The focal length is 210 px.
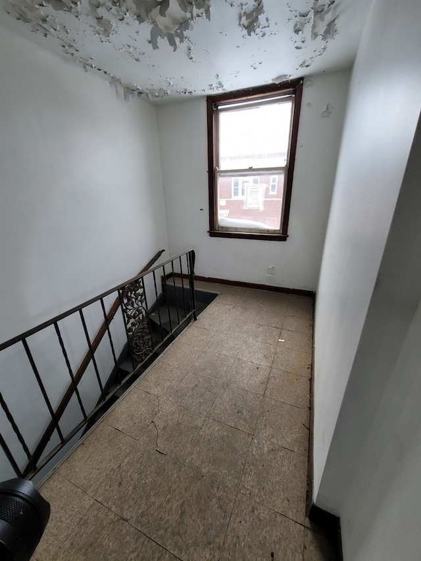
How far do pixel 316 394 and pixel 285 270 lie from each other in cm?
182

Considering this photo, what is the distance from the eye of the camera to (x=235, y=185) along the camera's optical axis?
2.85 metres

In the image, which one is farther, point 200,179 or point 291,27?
point 200,179

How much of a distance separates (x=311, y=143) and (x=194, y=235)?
6.16ft

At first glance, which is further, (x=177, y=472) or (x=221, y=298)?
(x=221, y=298)

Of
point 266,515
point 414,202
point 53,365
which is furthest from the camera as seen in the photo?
point 53,365

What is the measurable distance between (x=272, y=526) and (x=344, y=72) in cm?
350

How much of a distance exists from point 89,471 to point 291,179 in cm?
313

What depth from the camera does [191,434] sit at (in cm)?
131

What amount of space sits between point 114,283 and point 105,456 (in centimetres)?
181

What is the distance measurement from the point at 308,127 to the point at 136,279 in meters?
2.47

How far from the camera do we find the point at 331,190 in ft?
7.82

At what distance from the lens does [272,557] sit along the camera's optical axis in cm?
86

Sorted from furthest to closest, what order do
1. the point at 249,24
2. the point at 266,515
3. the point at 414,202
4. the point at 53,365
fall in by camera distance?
the point at 53,365 → the point at 249,24 → the point at 266,515 → the point at 414,202

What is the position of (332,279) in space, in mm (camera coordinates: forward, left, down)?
(1473, -860, -9)

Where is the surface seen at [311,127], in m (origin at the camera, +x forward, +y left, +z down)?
(2.31, -1.11, -1.68)

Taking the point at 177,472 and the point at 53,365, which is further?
the point at 53,365

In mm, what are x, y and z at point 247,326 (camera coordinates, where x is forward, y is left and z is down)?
(2348, -417, 517)

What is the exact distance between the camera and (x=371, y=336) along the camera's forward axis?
607 mm

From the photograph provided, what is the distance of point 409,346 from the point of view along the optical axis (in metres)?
0.55

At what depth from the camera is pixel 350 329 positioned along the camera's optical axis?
2.57 feet

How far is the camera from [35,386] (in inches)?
72.6

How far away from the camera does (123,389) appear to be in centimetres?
263
